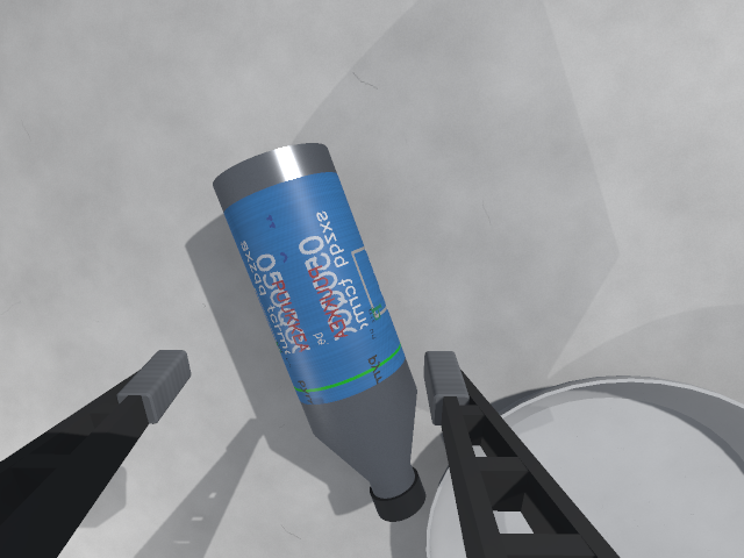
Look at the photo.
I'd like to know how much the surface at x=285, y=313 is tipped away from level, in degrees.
19
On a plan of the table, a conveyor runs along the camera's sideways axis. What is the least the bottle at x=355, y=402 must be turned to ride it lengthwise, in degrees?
69
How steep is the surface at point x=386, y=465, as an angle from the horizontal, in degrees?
30
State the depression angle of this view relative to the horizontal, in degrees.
78
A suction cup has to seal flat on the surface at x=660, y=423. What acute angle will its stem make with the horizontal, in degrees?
90
